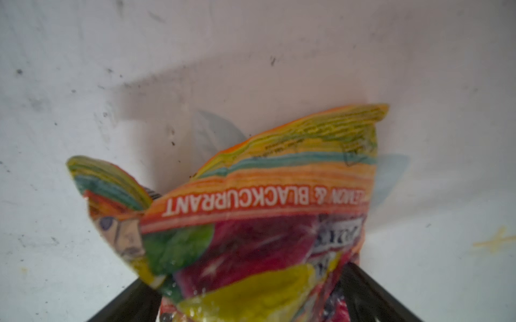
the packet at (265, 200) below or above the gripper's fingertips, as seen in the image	above
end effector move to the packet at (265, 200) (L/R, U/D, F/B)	0.5cm right, 5.6cm up, 1.8cm back
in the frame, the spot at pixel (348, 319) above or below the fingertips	below
